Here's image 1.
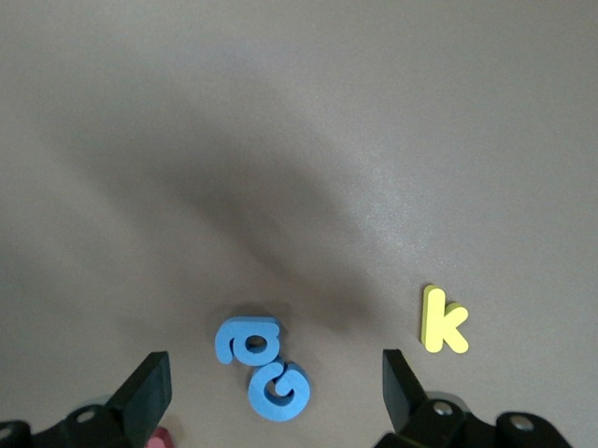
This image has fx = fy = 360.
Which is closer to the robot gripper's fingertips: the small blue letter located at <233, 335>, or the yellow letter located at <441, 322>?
The small blue letter.
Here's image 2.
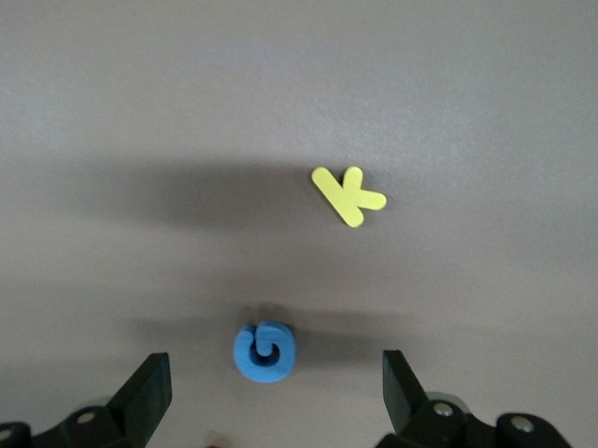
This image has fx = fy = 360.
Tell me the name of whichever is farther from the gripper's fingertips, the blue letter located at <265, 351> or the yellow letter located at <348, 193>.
The yellow letter.
